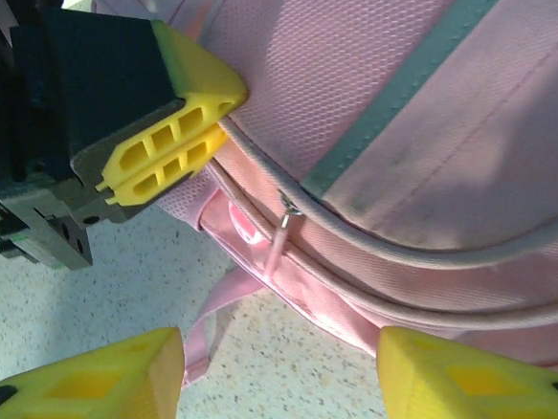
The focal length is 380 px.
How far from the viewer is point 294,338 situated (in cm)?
23.6

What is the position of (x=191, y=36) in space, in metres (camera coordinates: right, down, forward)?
(-0.038, -0.075, 0.162)

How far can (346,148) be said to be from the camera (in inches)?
4.88

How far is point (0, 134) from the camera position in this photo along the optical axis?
104 mm

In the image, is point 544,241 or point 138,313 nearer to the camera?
point 544,241

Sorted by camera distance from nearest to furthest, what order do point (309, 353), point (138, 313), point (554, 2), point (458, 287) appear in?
point (554, 2) < point (458, 287) < point (309, 353) < point (138, 313)

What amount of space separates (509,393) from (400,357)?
0.02 metres

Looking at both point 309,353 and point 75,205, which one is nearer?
point 75,205

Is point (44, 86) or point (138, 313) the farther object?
point (138, 313)

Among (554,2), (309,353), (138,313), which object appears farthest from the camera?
(138,313)

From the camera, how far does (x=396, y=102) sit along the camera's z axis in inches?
4.54

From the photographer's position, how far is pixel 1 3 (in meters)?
0.14

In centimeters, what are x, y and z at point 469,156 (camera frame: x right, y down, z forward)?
(5.6, -1.6, 11.1)

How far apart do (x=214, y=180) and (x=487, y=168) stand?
0.365 feet

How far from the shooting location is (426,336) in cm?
8.4

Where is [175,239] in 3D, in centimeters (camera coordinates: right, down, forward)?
(-8.0, 2.3, 28.9)

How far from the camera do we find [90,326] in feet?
1.02

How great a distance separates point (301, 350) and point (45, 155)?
0.18m

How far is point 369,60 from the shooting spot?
0.12 m

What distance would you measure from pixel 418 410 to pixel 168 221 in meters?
0.26

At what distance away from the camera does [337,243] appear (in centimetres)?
14.0

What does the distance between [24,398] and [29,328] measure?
35.1 cm

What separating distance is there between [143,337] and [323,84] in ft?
0.31
